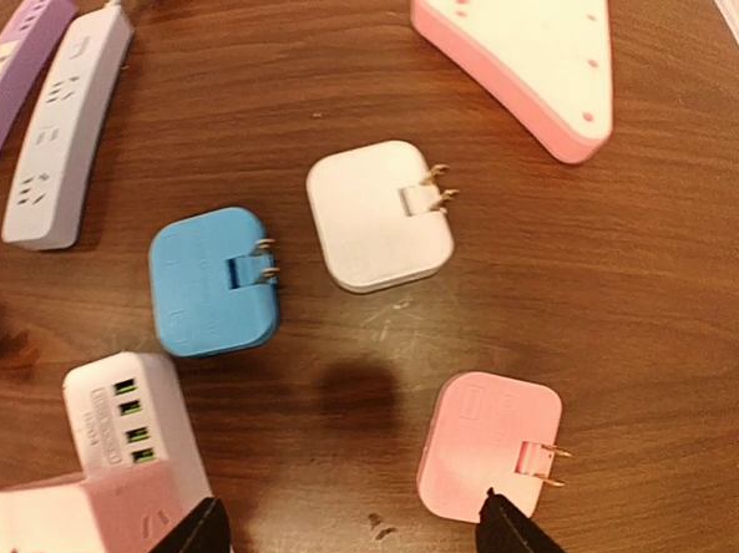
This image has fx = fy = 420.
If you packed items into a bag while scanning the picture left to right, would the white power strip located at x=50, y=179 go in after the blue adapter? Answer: no
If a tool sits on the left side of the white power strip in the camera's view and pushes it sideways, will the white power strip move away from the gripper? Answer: no
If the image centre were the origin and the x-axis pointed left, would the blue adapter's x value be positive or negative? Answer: positive
